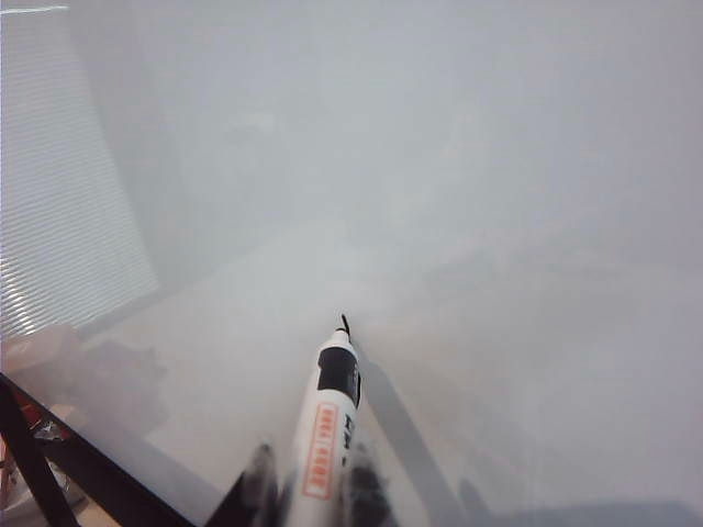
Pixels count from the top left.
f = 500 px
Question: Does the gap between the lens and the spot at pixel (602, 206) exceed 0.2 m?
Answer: no

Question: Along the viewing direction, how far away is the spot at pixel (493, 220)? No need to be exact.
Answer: roughly 14 cm

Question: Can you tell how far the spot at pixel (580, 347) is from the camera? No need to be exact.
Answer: roughly 14 cm

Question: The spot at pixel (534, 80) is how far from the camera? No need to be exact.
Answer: roughly 13 cm

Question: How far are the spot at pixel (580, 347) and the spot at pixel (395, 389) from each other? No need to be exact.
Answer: roughly 8 cm

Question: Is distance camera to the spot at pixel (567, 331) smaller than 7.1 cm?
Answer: no

